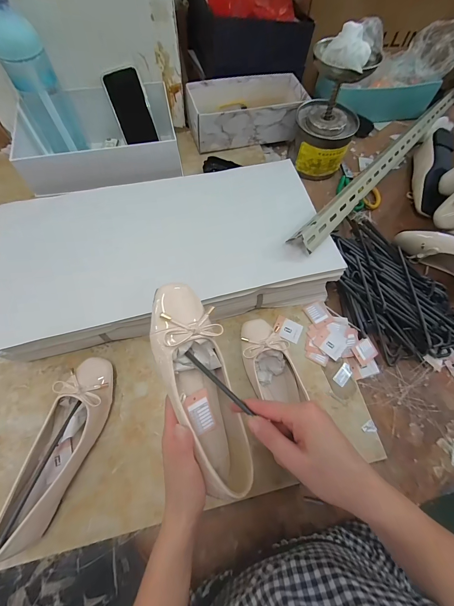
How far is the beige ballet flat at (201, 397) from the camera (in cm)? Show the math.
Endpoints: (176, 283), (226, 501)
True size ≈ 25.4 cm
Apparent size = √((226 − 176)² + (501 − 283)²) = 224 px
Focal length ≈ 270 px
Distance from the camera = focal length × true size ÷ apparent size = 270 × 25.4 ÷ 224 = 30.6 cm
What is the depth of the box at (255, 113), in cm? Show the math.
Endpoints: (187, 115), (310, 98)
True size ≈ 30.3 cm
Apparent size = √((310 − 187)² + (115 − 98)²) = 124 px
Distance from the camera = focal length × true size ÷ apparent size = 270 × 30.3 ÷ 124 = 66.0 cm
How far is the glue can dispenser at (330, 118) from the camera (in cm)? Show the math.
Endpoints: (354, 21), (315, 180)
True size ≈ 34.6 cm
Apparent size = √((354 − 315)² + (180 − 21)²) = 164 px
Distance from the camera = focal length × true size ÷ apparent size = 270 × 34.6 ÷ 164 = 57.0 cm
